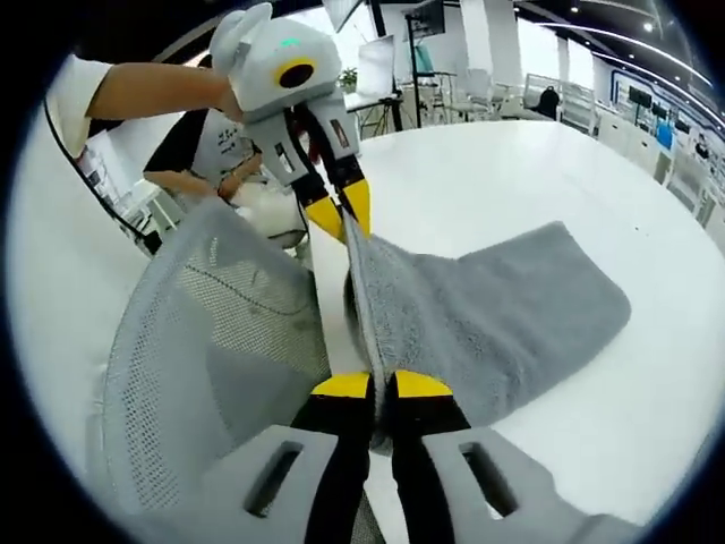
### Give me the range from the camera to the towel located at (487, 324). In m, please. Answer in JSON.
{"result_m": 0.21}

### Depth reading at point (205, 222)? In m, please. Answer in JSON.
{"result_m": 0.23}

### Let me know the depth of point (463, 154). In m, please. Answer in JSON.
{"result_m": 0.53}

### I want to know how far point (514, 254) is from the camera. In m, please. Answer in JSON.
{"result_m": 0.27}

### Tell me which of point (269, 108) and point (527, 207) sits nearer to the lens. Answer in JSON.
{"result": "point (269, 108)"}

